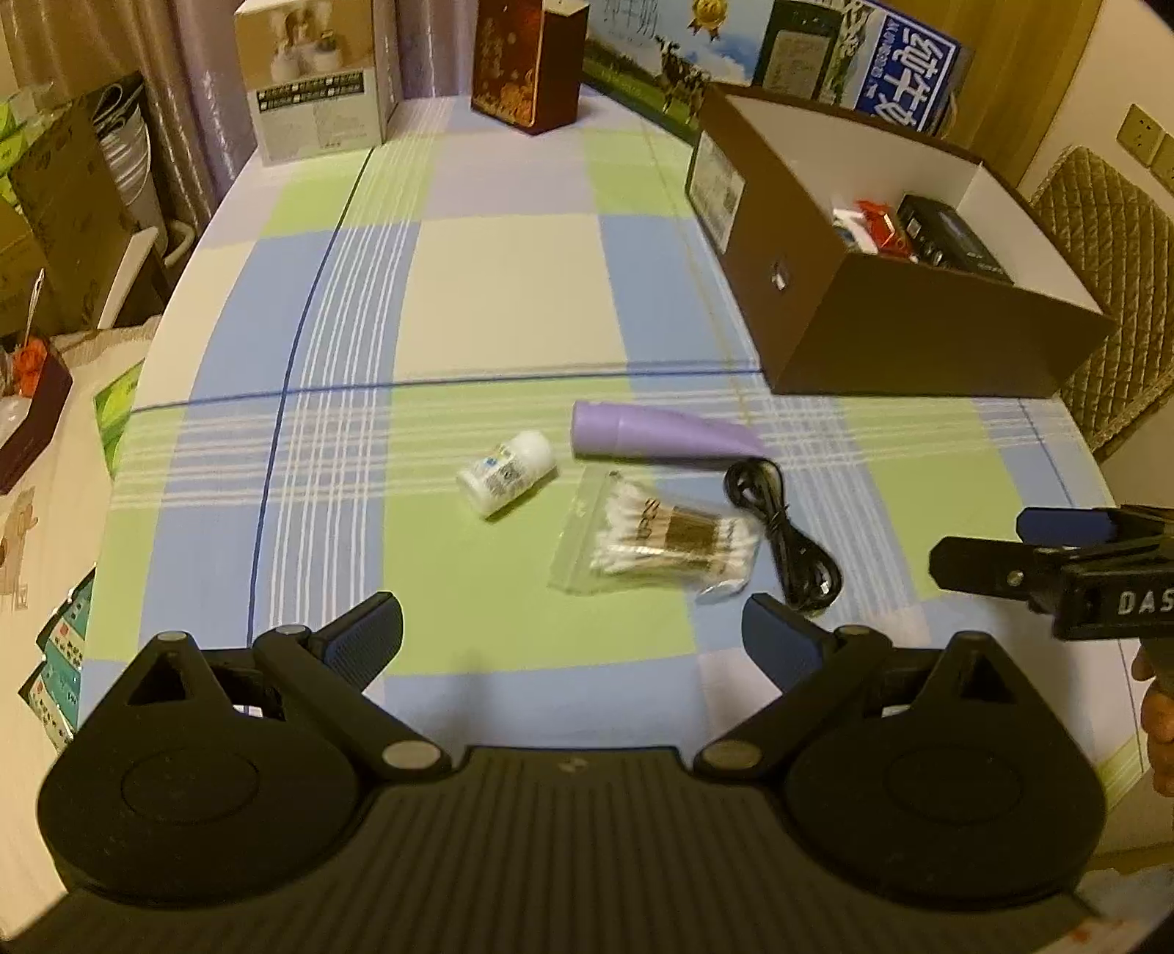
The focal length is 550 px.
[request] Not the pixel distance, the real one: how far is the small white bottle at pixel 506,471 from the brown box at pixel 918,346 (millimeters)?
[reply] Around 275 millimeters.
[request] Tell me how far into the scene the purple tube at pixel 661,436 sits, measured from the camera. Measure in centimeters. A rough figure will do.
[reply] About 29 centimeters from the camera.
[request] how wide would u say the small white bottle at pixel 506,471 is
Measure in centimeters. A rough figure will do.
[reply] About 3 centimeters, judging by the image.
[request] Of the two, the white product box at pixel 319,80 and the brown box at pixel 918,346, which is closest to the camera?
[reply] Looks like the brown box.
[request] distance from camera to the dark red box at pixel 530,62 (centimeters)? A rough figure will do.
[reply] I'd say 42 centimeters.
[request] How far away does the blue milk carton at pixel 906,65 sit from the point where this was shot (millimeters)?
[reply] It's 402 millimeters away.
